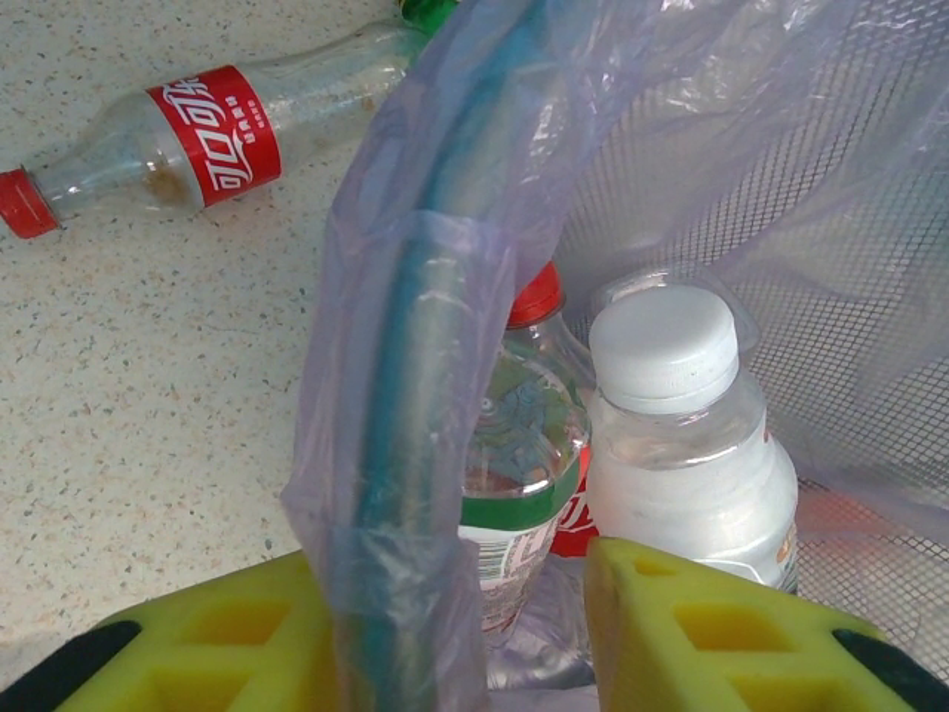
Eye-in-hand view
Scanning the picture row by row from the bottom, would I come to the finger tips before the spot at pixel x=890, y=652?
No.
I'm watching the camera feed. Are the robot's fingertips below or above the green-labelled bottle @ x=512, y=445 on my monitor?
Below.
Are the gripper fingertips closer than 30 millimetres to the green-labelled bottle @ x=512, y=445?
No.
